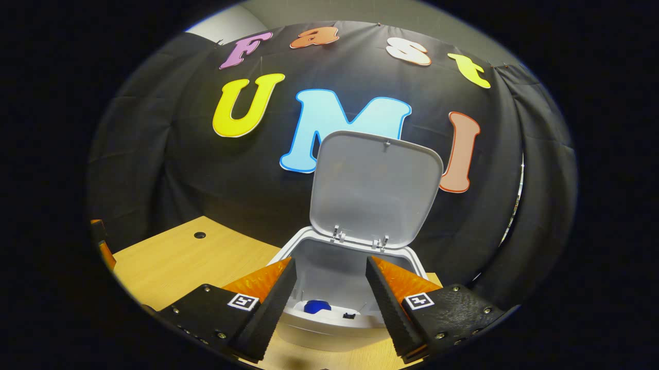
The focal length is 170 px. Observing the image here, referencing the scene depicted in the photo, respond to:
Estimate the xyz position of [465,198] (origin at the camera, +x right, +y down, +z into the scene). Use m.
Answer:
(0.461, 0.032, 0.424)

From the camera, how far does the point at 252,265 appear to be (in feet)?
1.349

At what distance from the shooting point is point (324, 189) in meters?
0.253

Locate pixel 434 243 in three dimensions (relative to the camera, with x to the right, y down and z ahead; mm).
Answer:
(379, 223, 486)

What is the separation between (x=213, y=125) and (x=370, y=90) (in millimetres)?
591

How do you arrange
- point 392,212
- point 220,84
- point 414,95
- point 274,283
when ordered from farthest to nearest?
point 220,84 → point 414,95 → point 392,212 → point 274,283

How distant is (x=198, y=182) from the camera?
545mm

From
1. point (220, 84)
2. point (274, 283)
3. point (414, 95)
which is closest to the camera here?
point (274, 283)

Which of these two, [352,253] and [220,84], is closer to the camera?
[352,253]

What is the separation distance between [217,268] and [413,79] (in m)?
0.901

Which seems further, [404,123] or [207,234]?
[207,234]

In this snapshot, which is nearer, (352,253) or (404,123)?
(352,253)

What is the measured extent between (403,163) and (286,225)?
17.42 inches

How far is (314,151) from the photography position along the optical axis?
1.424 feet

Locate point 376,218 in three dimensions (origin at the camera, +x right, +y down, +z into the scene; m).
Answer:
(0.073, 0.052, 0.251)

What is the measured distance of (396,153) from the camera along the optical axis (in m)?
0.215

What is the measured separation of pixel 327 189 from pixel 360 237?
0.359 ft

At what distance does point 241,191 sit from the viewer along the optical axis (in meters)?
0.526

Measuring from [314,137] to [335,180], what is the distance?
0.240 meters

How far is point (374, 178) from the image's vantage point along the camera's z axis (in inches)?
9.17

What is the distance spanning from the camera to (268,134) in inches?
18.16

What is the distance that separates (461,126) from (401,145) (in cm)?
38.5

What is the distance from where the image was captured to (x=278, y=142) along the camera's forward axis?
46.1 cm
